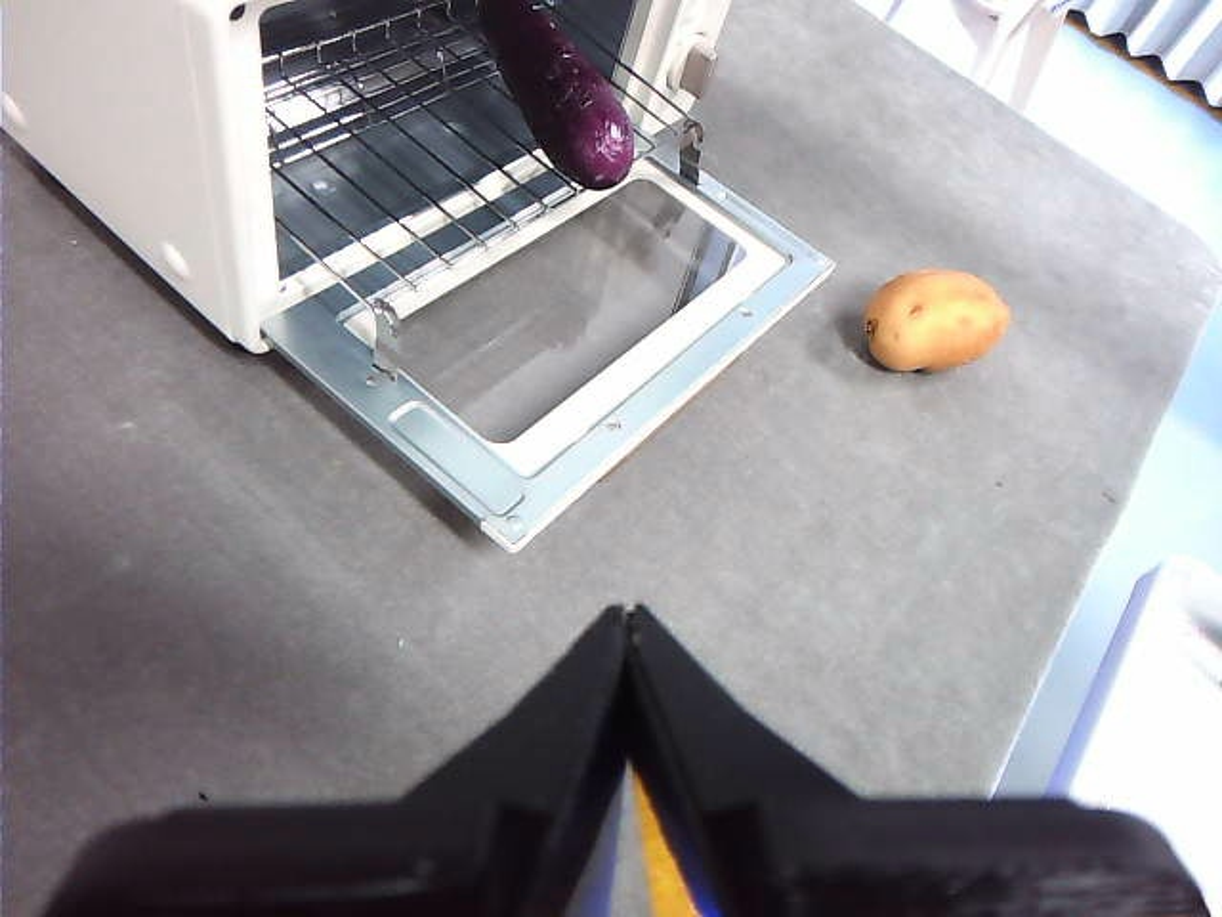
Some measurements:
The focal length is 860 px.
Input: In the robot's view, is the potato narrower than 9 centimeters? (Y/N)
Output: Y
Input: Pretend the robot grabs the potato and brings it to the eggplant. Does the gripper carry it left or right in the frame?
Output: left
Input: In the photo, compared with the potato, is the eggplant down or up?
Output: up
